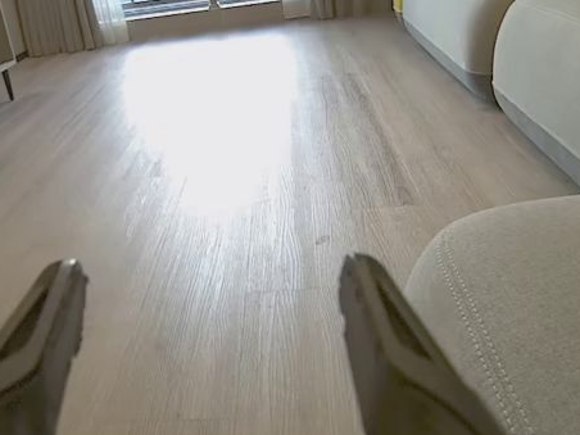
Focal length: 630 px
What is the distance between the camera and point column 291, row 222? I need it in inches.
52 inches.
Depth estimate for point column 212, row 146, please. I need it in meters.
1.78 meters.
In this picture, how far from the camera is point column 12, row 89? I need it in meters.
2.70 meters.
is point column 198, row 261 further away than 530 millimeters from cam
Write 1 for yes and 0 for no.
1
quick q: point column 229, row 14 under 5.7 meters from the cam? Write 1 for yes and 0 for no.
1
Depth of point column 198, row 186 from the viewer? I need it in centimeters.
153 centimeters.
